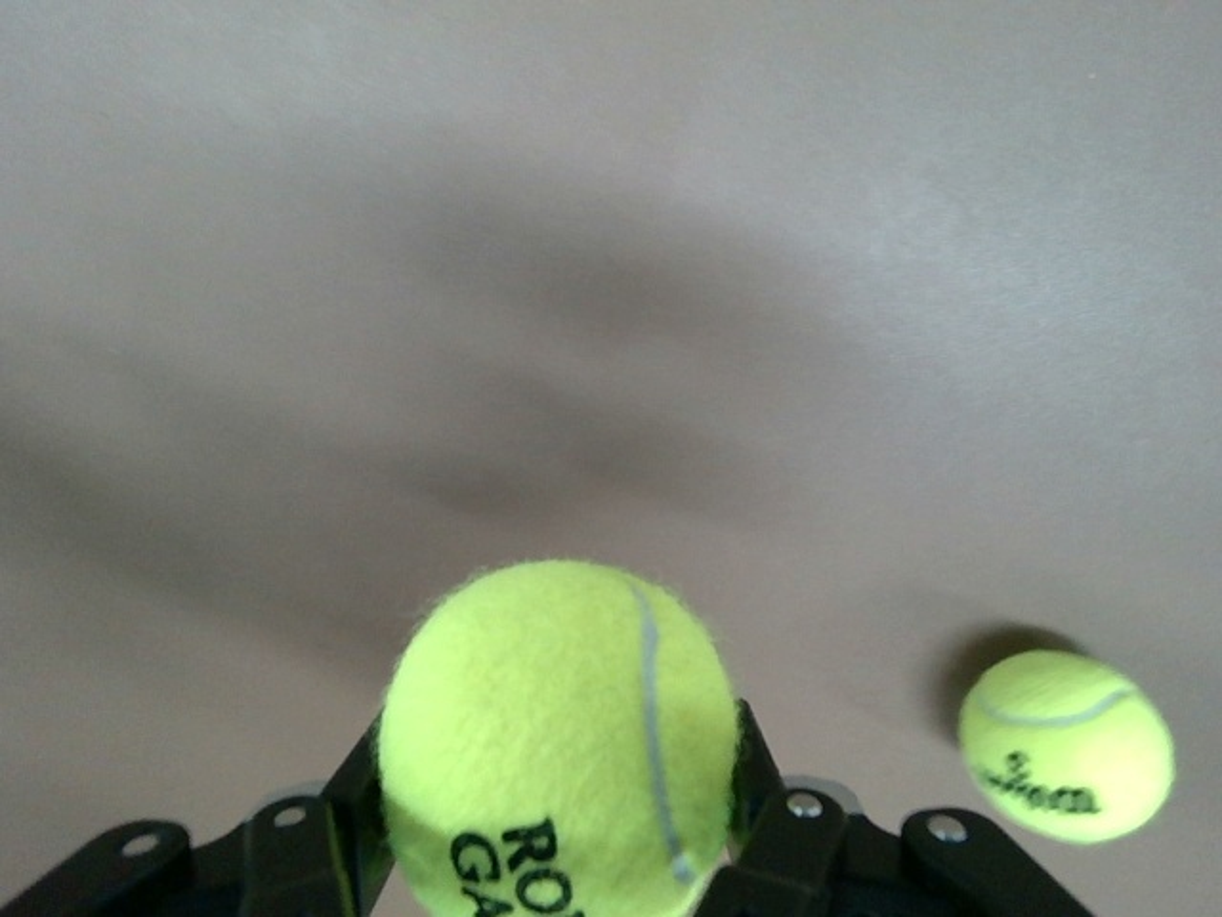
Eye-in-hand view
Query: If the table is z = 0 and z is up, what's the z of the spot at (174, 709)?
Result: ~0.0 cm.
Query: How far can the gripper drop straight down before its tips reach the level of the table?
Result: ~16.6 cm.
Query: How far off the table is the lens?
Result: ~30.3 cm.
